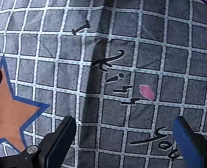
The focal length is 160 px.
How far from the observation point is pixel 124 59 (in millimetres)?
201

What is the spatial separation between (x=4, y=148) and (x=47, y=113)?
0.446ft

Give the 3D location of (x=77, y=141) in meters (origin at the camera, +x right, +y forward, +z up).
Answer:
(-0.040, 0.216, -0.084)

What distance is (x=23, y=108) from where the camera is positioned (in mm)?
229

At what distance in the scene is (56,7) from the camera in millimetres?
211

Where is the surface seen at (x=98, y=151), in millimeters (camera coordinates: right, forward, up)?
(-10, 215, -98)

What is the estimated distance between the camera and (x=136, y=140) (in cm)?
20.6

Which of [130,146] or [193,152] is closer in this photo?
[193,152]

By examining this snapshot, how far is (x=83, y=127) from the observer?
0.212 meters

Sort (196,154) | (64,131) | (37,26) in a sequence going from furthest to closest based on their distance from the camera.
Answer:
(37,26), (64,131), (196,154)

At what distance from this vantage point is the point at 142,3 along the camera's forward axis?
0.191m

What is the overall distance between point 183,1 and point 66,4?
0.566ft

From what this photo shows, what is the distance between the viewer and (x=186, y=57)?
0.188 m

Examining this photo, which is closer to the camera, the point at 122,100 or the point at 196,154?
the point at 196,154

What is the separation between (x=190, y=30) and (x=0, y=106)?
0.331 metres

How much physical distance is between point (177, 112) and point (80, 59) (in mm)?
150

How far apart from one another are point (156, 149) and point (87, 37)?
182 mm

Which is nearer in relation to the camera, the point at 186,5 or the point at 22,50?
the point at 186,5

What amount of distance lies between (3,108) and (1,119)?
2.4cm

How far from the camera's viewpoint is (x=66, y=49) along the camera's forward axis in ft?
0.693

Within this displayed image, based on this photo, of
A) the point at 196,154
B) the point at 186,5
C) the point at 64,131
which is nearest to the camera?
the point at 196,154

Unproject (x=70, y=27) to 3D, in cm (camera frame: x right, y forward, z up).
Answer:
(-4.9, 20.9, 7.9)

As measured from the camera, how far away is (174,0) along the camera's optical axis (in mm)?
185
